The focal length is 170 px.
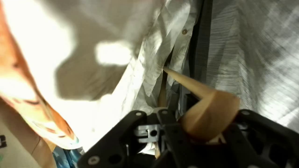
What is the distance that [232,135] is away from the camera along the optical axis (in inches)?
3.61

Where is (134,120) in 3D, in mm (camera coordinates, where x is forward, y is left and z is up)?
(114, 11, -24)

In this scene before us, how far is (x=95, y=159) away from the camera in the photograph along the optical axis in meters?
0.08

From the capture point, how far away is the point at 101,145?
92 millimetres

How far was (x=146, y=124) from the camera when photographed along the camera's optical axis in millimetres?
117

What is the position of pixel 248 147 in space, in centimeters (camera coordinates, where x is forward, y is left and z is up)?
(8.3, -4.7, -3.0)

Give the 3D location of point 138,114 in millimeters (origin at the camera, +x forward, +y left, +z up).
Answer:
(124, 9, -21)

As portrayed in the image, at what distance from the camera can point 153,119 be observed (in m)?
0.12

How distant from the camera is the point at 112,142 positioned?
0.09m

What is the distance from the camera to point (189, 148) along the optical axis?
0.08m

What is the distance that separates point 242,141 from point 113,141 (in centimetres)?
6.8

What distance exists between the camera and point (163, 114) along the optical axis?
0.397ft

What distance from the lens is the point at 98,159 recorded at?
82 mm
